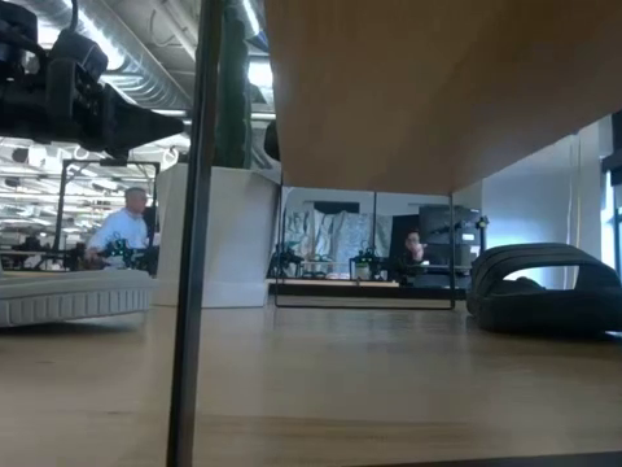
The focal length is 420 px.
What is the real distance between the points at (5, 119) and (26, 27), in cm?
10.7
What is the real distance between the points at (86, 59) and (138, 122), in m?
0.078
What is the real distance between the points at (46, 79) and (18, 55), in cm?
12.0
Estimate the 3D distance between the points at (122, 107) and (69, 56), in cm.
7.8
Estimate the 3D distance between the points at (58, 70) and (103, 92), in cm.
5.9
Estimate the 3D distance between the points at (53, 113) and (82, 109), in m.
0.057
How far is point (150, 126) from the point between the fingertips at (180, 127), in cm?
3.1
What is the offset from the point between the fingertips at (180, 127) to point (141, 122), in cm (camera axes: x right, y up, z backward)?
-3.1, 0.0, 2.3
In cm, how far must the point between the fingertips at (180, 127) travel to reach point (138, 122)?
4.2
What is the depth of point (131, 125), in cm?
44.7
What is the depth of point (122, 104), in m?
0.439
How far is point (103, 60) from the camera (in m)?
0.467
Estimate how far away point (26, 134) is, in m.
0.422
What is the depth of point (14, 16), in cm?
42.6
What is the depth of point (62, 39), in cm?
42.4
